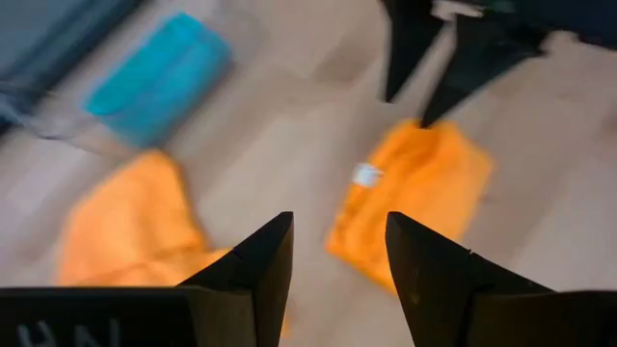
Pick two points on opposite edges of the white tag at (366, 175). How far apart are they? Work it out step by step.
Physical span ≈ 2.3 cm
Edge pixels: (355, 170), (376, 180)
Span in the image = sqrt((376 - 355)^2 + (180 - 170)^2) = 23 px
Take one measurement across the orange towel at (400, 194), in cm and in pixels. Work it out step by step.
Physical span ≈ 11.0 cm
Edge pixels: (360, 168), (461, 233)
Span in the image = sqrt((461 - 360)^2 + (233 - 168)^2) = 120 px
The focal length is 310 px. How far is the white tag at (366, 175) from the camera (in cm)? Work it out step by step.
Distance = focal length * physical span / span in the image = 310 * 2.3 / 23 = 31.0 cm
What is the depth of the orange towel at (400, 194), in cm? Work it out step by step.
Distance = focal length * physical span / span in the image = 310 * 11.0 / 120 = 28.4 cm
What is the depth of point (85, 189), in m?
0.343
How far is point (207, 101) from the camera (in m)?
0.361
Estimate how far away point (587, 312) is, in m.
0.036
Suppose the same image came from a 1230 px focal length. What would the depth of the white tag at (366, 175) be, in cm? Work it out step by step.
Distance = focal length * physical span / span in the image = 1230 * 2.3 / 23 = 123.0 cm
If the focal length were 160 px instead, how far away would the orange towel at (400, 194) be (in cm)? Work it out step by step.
Distance = focal length * physical span / span in the image = 160 * 11.0 / 120 = 14.7 cm
